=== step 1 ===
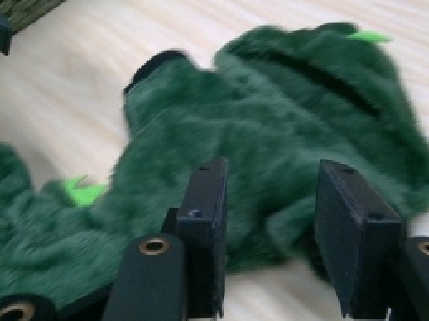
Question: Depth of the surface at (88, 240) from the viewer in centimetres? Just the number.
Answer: 16.9

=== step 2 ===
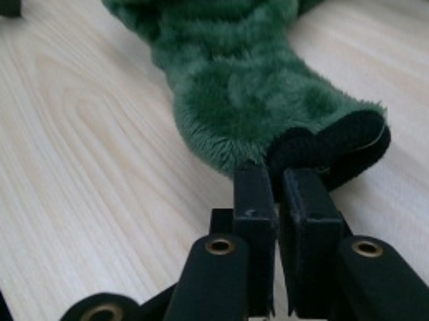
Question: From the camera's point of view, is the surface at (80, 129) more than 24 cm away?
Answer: No.

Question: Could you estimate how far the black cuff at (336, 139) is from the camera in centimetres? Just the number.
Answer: 9.7

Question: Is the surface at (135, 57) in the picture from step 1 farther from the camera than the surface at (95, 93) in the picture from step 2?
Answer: Yes.

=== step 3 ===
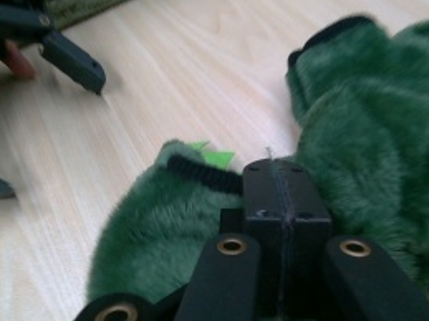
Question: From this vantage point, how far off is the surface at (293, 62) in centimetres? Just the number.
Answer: 19.1

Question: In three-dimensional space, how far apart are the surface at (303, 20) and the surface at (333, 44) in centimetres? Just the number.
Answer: 8.5

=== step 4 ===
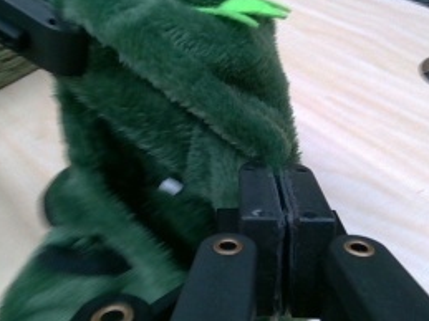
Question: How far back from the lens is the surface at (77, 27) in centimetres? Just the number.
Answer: 12.5

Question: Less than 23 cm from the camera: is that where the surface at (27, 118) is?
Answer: No.

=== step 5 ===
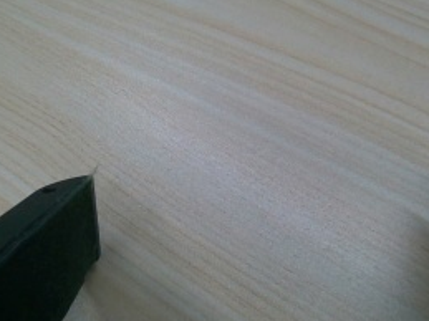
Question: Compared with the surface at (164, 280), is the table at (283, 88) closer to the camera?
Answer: No.

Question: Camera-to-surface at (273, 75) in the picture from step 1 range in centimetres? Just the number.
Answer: 21.8

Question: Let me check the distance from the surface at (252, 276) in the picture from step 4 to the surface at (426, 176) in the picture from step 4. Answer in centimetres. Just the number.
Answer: 22.4

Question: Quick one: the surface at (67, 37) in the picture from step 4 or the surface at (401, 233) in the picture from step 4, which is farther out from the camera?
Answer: surface at (401, 233) in the picture from step 4

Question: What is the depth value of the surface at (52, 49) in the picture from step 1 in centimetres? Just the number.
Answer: 30.2

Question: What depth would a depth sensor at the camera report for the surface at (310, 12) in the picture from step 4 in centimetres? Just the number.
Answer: 37.3

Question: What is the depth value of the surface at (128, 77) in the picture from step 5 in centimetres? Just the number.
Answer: 12.6

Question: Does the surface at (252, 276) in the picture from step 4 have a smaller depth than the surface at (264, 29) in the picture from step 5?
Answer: Yes.

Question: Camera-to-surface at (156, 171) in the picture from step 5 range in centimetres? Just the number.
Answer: 10.9

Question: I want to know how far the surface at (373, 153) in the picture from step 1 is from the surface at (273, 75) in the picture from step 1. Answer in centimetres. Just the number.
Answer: 7.5

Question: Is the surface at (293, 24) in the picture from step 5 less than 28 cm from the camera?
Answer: Yes.

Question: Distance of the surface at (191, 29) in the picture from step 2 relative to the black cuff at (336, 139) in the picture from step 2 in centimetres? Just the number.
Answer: 10.3

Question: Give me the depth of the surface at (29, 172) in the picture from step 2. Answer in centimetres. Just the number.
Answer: 17.8

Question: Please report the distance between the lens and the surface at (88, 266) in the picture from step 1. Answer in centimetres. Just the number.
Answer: 16.5

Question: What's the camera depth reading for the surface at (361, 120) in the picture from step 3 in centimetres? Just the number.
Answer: 13.2

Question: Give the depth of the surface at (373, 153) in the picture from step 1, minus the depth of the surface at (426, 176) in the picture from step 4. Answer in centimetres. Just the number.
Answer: -5.2

